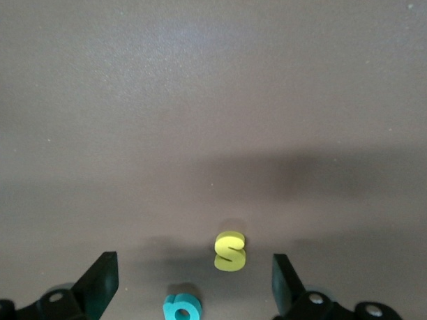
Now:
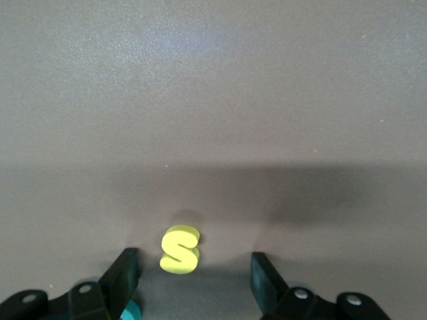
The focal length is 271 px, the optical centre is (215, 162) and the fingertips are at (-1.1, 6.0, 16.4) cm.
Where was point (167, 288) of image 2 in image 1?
[221, 284]
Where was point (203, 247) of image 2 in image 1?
[248, 248]
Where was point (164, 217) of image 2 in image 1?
[213, 225]
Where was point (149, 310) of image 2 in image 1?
[207, 303]
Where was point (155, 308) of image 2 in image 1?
[212, 301]
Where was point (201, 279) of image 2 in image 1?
[249, 274]
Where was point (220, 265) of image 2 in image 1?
[264, 262]
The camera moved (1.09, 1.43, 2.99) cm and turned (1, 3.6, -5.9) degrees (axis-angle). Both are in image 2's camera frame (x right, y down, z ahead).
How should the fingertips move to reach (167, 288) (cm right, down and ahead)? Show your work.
Match in image 1: (221, 284)
Lens distortion: small
Without the rotation = (221, 284) rotated by (-1, -3.6, 5.9) degrees = (191, 289)
Shift in x = 191 − 167 = 24 px
Pixels from centre = 191 − 215 = -24 px
Depth = (focal length × move right − pixels from centre × move ahead) / shift = (271 × 1.09 − (-24) × 2.99) / 24 = (295.39 − (-71.76)) / 24 = 367.15 / 24 = 15.3 cm
Right of the camera = (x − centre x) × depth / focal length = (167 − 215) × 15.3 / 271 = -2.7 cm
Down from the camera = (y − centre y) × depth / focal length = (288 − 162) × 15.3 / 271 = 7.1 cm
Offset = (right, down, depth) − fingertips = (-2.7, 7.1, 15.3) − (-1.1, 6.0, 16.4) = (-1.6, 1.1, -1.1) cm
If I closed now, would that point be between the fingertips? maybe
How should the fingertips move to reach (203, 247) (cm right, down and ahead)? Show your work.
Match in image 1: (248, 248)
Lens distortion: small
Without the rotation = (248, 248) rotated by (-1, -3.6, 5.9) degrees = (222, 255)
Shift in x = 222 − 203 = 19 px
Pixels from centre = 222 − 215 = 7 px
Depth = (focal length × move right − pixels from centre × move ahead) / shift = (271 × 1.09 − 7 × 2.99) / 19 = (295.39 − 20.93) / 19 = 274.46 / 19 = 14.4 cm
Right of the camera = (x − centre x) × depth / focal length = (203 − 215) × 14.4 / 271 = -0.6 cm
Down from the camera = (y − centre y) × depth / focal length = (247 − 162) × 14.4 / 271 = 4.5 cm
Offset = (right, down, depth) − fingertips = (-0.6, 4.5, 14.4) − (-1.1, 6.0, 16.4) = (0.5, -1.5, -2.0) cm
If I closed now, would that point be between the fingertips? maybe
